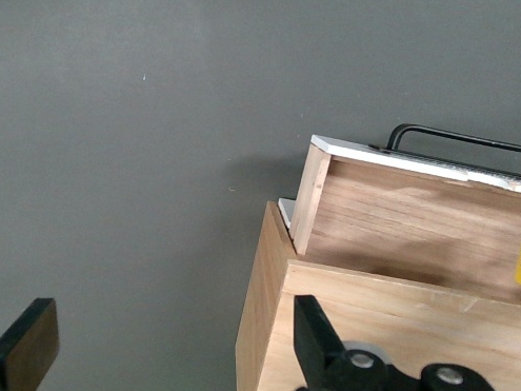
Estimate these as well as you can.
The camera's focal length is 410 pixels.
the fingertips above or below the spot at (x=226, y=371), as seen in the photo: above
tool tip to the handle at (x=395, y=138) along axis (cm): 34.4
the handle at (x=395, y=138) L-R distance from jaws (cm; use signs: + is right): +24.6
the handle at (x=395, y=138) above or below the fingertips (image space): above
